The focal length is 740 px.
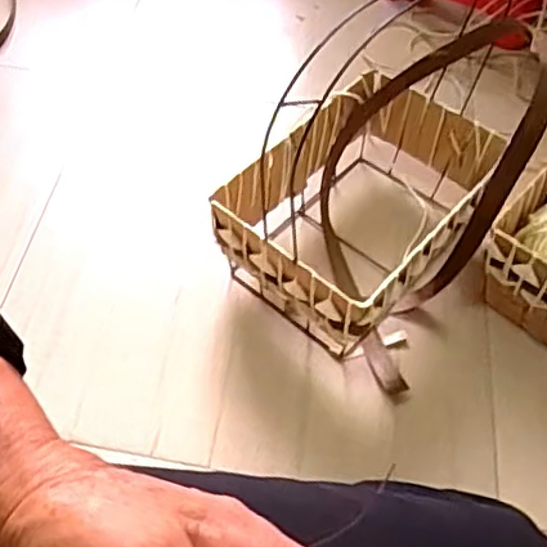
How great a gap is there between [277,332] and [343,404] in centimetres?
11.4

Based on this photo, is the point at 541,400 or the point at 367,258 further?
the point at 367,258

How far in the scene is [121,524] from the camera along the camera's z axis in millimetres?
237

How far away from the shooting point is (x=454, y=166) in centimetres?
102.6

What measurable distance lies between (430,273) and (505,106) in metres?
0.44

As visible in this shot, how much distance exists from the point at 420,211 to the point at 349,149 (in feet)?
0.45

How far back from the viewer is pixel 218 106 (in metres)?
1.80

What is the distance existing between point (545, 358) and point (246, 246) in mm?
397

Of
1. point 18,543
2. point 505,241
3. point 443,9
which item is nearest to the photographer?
point 18,543

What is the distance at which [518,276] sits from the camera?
2.884 feet

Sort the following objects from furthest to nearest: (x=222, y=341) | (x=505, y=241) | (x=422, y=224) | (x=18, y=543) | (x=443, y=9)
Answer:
(x=443, y=9)
(x=422, y=224)
(x=222, y=341)
(x=505, y=241)
(x=18, y=543)

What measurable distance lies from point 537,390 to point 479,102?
54.2 cm

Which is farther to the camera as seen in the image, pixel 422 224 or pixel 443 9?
pixel 443 9

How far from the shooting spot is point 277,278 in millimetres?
850

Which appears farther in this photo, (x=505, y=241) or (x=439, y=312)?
(x=439, y=312)

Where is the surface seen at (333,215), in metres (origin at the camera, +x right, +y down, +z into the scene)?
(0.086, -0.085, 1.072)

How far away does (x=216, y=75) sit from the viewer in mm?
1861

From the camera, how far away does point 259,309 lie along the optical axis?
930mm

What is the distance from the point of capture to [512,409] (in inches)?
36.06

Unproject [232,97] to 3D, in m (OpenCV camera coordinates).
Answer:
(-0.102, -0.440, 1.807)

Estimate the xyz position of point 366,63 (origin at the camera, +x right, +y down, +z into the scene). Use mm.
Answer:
(157, -355, 1235)

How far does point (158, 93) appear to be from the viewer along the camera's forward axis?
1899mm

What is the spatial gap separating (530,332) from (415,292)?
147 mm
